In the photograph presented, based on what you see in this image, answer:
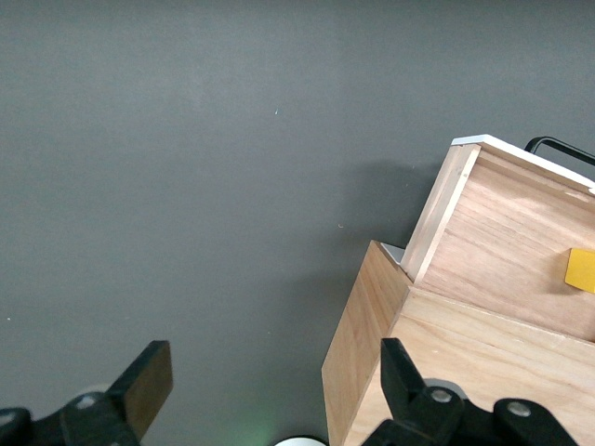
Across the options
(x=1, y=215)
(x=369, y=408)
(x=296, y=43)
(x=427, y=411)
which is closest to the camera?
(x=427, y=411)

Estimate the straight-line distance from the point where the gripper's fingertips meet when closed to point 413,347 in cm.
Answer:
28.6

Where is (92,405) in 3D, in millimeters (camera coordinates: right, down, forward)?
(-60, 52, 103)

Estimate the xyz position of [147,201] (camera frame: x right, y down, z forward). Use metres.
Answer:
(-0.247, -0.042, 0.579)

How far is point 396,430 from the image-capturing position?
84 mm

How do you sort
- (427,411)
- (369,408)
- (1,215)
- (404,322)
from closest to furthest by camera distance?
(427,411)
(404,322)
(369,408)
(1,215)

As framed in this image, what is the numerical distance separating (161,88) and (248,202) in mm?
214

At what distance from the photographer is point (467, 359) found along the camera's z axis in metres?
0.408

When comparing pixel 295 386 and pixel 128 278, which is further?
pixel 295 386

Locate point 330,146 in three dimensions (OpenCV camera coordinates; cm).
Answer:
(4.7, -12.5, 56.1)

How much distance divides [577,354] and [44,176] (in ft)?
2.542

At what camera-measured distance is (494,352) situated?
406mm

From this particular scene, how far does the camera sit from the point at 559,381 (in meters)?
0.415

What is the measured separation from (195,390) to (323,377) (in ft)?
0.791

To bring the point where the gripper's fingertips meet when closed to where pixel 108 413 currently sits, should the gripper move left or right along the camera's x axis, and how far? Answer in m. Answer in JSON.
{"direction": "left", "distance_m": 0.043}

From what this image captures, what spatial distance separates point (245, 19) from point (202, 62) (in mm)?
89

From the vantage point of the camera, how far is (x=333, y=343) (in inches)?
24.87

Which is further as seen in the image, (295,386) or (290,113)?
(295,386)

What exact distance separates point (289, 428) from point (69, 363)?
0.425 meters

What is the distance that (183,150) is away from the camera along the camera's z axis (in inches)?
22.04

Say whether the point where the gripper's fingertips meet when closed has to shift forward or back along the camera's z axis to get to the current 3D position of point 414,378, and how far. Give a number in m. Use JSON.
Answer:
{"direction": "back", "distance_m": 0.048}

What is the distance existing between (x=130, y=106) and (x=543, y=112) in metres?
0.633

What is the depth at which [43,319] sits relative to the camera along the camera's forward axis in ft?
2.062

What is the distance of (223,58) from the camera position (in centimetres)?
52.8

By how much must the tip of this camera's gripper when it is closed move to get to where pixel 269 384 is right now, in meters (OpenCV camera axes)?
(-0.047, 0.229, 0.499)

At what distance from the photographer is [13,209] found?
0.580 m

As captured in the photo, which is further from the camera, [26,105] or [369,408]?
[26,105]
